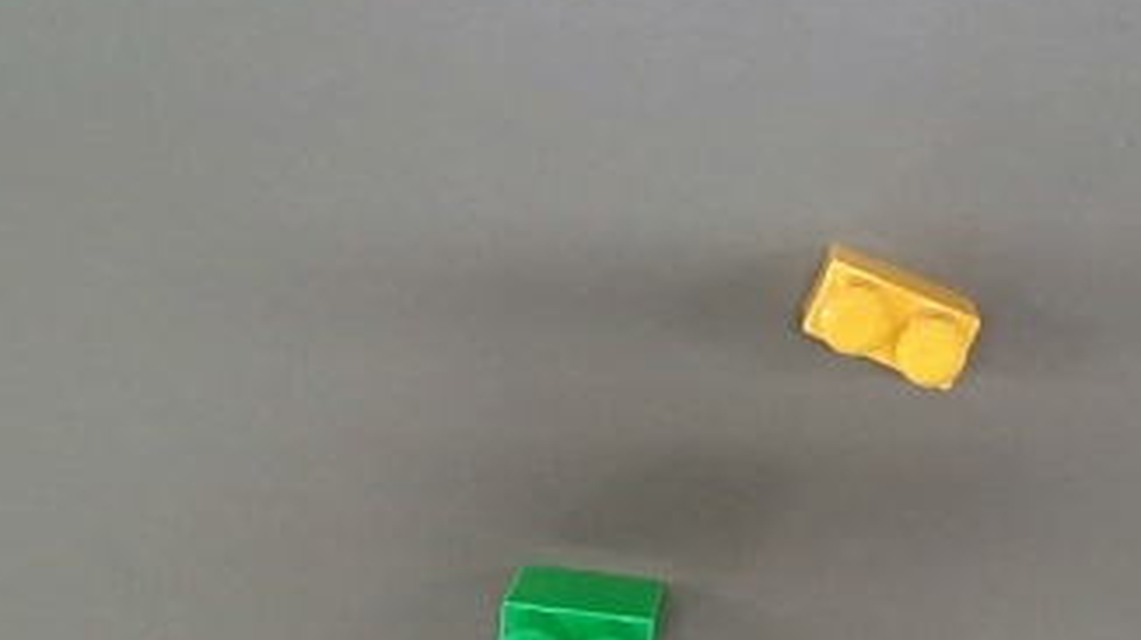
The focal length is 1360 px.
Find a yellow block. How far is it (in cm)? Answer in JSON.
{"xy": [883, 313], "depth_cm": 50.7}
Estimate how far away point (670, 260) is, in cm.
55.2
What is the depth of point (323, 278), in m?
0.556
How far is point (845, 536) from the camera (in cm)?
57.9
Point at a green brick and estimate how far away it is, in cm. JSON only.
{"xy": [572, 620], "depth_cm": 55.0}
